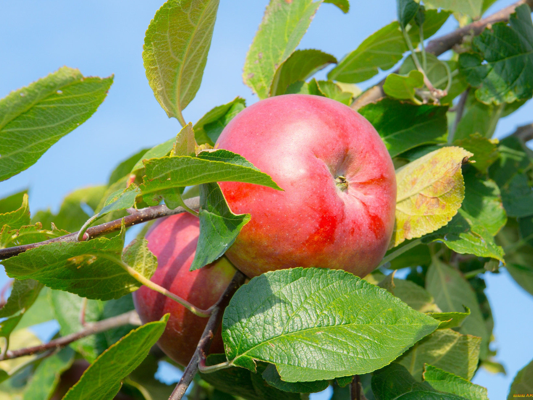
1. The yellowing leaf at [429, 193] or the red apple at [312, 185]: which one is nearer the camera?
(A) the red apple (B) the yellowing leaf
A
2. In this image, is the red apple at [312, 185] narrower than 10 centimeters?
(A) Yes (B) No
A
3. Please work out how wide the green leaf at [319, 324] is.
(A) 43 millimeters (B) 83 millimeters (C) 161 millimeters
A
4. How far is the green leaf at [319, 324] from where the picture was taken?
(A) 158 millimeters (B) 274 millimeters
B
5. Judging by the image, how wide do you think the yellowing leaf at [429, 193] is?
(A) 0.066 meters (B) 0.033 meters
B
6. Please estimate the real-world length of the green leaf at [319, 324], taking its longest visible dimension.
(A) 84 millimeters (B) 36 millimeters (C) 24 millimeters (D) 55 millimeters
A
